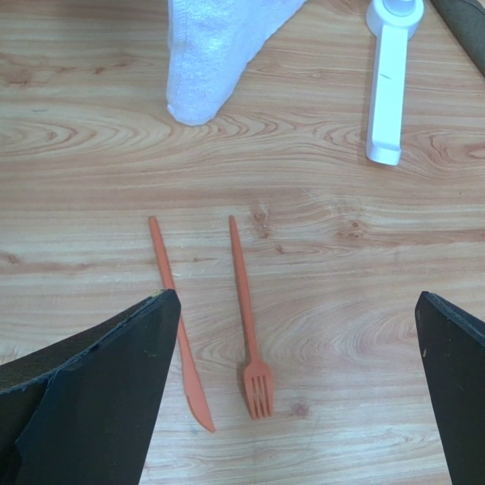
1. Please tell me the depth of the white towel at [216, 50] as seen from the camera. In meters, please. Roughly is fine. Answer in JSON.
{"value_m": 0.30}
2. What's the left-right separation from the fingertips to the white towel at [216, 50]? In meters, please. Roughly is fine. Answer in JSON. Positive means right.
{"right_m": -0.06}
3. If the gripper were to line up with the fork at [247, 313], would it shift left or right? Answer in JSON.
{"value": "left"}
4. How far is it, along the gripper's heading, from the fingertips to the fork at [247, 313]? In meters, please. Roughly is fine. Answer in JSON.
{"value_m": 0.12}
